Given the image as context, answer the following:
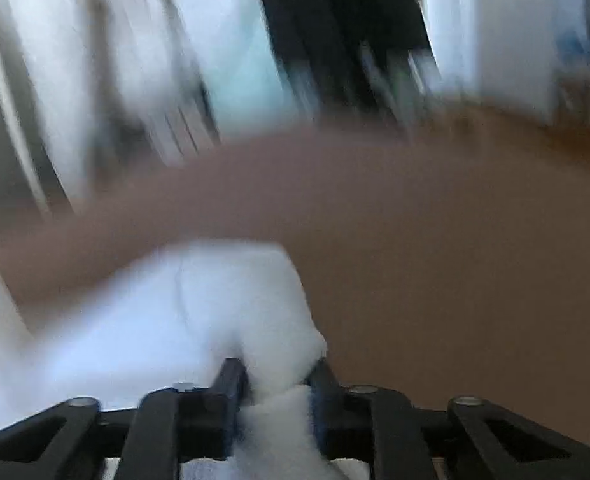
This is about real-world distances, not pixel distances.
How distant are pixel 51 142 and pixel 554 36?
8.817ft

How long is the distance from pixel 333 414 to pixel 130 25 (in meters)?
0.883

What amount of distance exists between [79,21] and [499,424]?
83.4 centimetres

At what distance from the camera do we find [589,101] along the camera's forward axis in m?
2.342

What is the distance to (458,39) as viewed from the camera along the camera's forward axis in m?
2.701

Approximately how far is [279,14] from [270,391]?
0.977 metres

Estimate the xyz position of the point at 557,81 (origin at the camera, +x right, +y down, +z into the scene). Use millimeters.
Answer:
(1570, -954, 2421)

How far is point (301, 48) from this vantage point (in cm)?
100.3

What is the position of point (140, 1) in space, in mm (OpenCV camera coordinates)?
(-281, -451, 781)

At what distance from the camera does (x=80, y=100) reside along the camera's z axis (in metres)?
0.743

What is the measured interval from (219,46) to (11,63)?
41.8 centimetres

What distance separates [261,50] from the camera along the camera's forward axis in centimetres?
95.8

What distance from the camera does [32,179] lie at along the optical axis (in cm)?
79.9

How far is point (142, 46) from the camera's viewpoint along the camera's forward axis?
825 millimetres

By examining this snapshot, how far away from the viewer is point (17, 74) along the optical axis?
701 mm

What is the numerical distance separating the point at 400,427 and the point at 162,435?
42mm

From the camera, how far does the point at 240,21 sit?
2.972 ft

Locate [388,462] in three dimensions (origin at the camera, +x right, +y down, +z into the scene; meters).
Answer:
(0.015, 0.034, 0.068)
